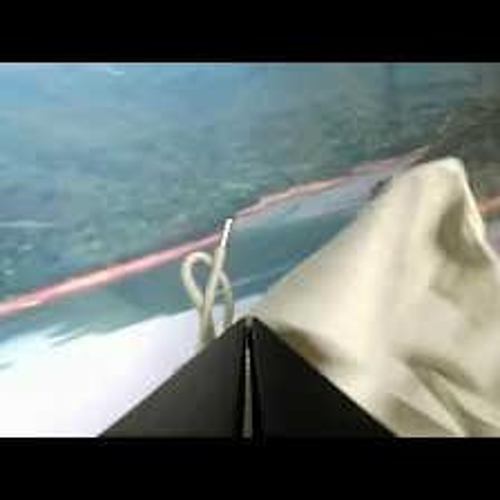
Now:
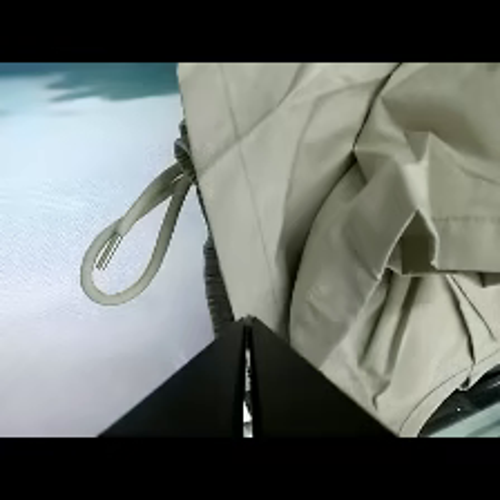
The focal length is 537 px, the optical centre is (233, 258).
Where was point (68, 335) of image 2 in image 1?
out of view
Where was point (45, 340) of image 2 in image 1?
out of view
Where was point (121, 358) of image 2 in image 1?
out of view
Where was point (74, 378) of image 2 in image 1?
out of view
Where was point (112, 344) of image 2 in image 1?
out of view
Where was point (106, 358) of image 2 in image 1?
out of view
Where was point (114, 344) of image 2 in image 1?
out of view
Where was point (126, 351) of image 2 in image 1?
out of view
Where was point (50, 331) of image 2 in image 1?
out of view
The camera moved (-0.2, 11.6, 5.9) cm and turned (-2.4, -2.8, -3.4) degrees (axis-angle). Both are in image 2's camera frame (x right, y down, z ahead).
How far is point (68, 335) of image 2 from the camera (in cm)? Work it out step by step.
Match in image 1: out of view, so can't triangulate
Depth by eye: about 27.3 cm
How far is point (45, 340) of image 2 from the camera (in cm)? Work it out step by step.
Match in image 1: out of view, so can't triangulate
Depth by eye: about 27.0 cm
